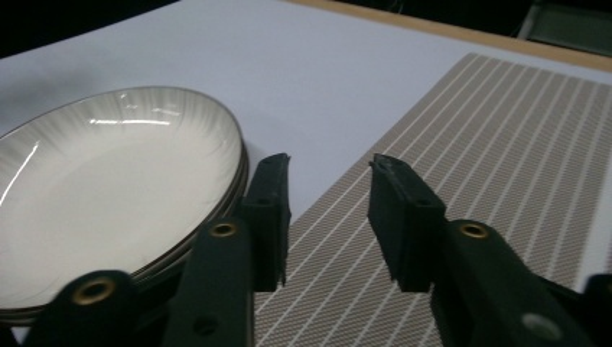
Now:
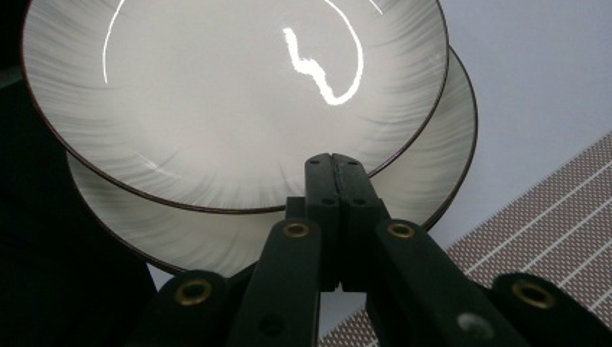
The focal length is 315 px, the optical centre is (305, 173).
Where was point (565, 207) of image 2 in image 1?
[340, 204]
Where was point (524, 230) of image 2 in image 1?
[312, 227]
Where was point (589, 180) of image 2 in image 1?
[356, 181]
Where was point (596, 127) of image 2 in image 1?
[362, 147]
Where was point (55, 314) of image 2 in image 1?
out of view
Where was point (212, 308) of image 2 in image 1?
on the gripper
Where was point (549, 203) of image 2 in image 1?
[330, 204]
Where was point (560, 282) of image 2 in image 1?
[335, 254]
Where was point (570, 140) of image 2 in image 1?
[345, 160]
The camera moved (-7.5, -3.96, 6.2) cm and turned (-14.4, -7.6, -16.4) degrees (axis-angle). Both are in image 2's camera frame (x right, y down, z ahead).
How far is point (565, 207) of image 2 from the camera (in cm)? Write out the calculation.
In image 1: (340, 204)
Lens distortion: small
Without the rotation = (340, 204) rotated by (14.4, 7.6, 16.4) degrees = (384, 140)
Disparity in x = 384 − 565 = -181 px
Pixels from centre = 384 − 305 = 79 px
Depth = (focal length × move right − pixels from centre × move ahead) ÷ disparity = (315 × (-7.5) − 79 × 6.2) ÷ (-181) = (-2362.5 − 489.8) ÷ (-181) = -2852.3 ÷ (-181) = 15.8 cm
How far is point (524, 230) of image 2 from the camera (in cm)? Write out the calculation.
In image 1: (312, 227)
Lens distortion: small
Without the rotation = (312, 227) rotated by (14.4, 7.6, 16.4) degrees = (349, 154)
Disparity in x = 349 − 524 = -175 px
Pixels from centre = 349 − 305 = 44 px
Depth = (focal length × move right − pixels from centre × move ahead) ÷ disparity = (315 × (-7.5) − 44 × 6.2) ÷ (-175) = (-2362.5 − 272.8) ÷ (-175) = -2635.3 ÷ (-175) = 15.1 cm
